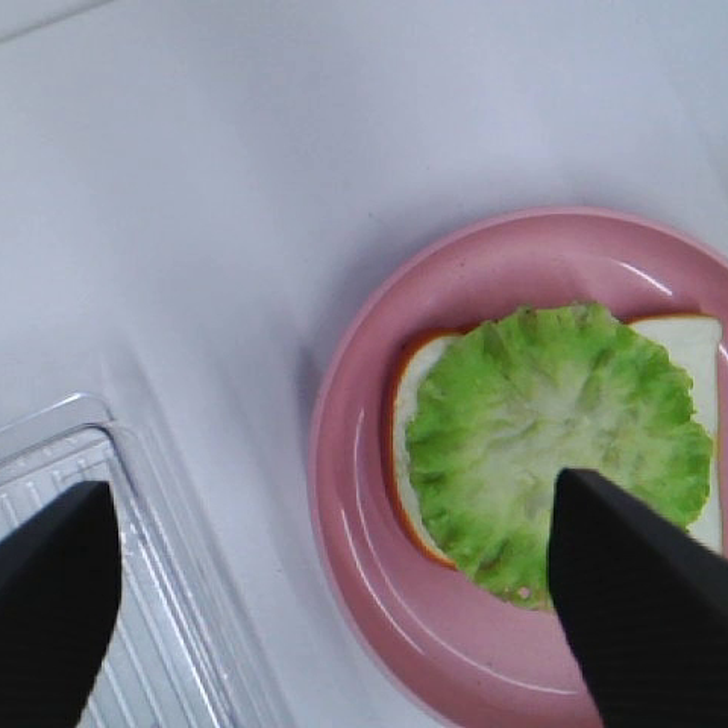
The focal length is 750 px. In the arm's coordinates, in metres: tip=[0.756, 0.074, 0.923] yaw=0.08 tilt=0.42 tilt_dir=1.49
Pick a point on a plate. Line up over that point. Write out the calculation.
Plate: at (481, 660)
Spot straight below the gripper: (285, 431)
Offset right in the picture ≈ 0.080 m
Offset up in the picture ≈ -0.090 m
Picture right, in the arm's axes = (cos(yaw), sin(yaw)) = (cos(0.08), sin(0.08)) = (0.997, 0.080)
Picture up, in the arm's axes = (-sin(yaw), cos(yaw)) = (-0.080, 0.997)
Move = offset right · picture right + offset up · picture up = 0.080 · (0.997, 0.080) + (-0.090) · (-0.080, 0.997) = (0.087, -0.083) m
New position = tip + move = (0.756, 0.074) + (0.087, -0.083) = (0.843, -0.009) m
Distance to move = √(0.087² + (-0.083)²) = 0.120 m
Already lined up (within 0.02 m)? 0.120 ≥ 0.02, so no
